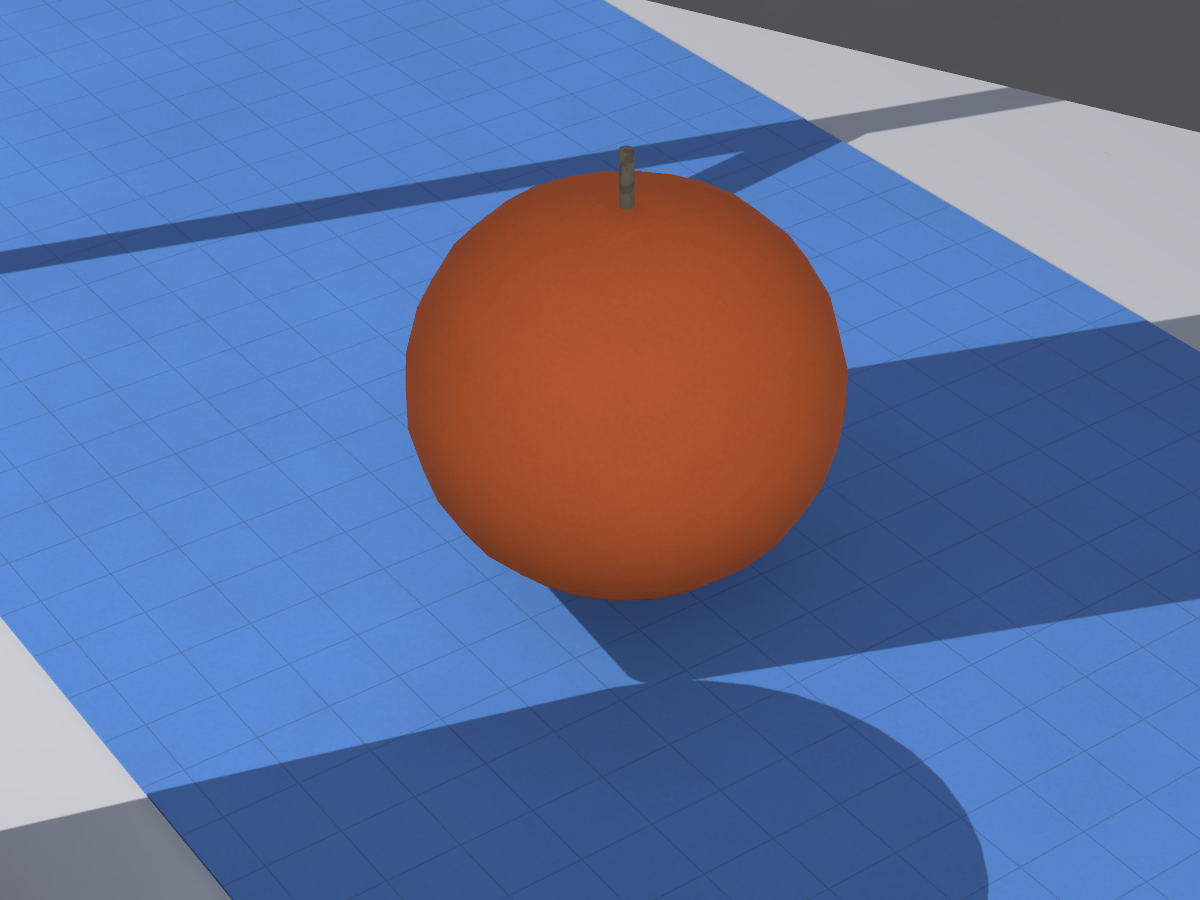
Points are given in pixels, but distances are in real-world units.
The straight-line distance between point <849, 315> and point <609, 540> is 0.13 m.
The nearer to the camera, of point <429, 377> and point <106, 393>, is point <429, 377>.
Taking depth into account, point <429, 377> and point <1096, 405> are 0.14 m apart.
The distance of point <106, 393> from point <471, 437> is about 0.11 m.
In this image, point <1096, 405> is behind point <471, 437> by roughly 0.08 m.
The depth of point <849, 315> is 0.50 m.
